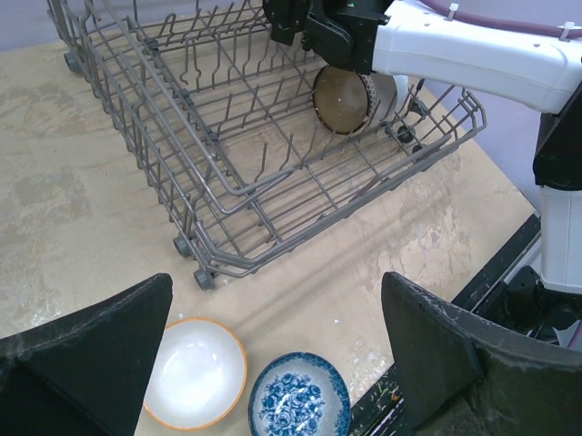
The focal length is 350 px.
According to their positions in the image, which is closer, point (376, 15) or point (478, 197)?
point (376, 15)

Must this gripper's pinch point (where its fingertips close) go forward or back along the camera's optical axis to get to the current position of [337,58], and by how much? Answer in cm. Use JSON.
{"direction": "forward", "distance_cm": 21.1}

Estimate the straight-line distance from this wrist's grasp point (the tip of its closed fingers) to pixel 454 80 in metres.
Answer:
0.298

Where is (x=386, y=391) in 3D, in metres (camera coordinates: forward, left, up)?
(0.485, -0.126, -0.236)

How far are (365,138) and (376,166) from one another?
5.9 centimetres

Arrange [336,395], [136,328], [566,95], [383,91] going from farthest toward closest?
1. [383,91]
2. [336,395]
3. [566,95]
4. [136,328]

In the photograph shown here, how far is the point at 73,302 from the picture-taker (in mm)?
412

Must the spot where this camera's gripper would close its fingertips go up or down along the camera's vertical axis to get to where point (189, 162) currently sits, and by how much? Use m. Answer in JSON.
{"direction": "up", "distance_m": 0.080}

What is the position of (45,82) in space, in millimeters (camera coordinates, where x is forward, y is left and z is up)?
(515, 369, 205)

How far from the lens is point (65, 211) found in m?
0.451

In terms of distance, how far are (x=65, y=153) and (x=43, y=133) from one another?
4.4 cm

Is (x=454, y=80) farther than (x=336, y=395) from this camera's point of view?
No

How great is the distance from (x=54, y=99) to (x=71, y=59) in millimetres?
67

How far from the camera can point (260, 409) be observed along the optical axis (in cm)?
40.7

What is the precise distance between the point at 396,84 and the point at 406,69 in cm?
21.2

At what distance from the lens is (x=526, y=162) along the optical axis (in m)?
0.750

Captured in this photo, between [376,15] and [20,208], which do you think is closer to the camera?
[376,15]

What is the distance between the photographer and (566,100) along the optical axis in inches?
11.92

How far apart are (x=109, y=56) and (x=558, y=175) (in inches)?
23.74

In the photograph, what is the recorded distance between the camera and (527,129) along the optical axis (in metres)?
0.719

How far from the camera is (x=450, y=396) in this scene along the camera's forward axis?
85 mm

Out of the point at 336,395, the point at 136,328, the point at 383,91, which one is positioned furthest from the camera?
the point at 383,91

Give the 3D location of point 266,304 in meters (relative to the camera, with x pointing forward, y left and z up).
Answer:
(0.483, 0.039, -0.114)

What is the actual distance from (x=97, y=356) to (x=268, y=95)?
1.937 feet

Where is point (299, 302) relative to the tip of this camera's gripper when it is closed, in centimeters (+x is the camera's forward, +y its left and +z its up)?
(35.0, -1.4, -8.9)

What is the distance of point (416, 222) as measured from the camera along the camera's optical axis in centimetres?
62.5

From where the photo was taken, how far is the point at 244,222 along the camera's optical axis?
1.686 ft
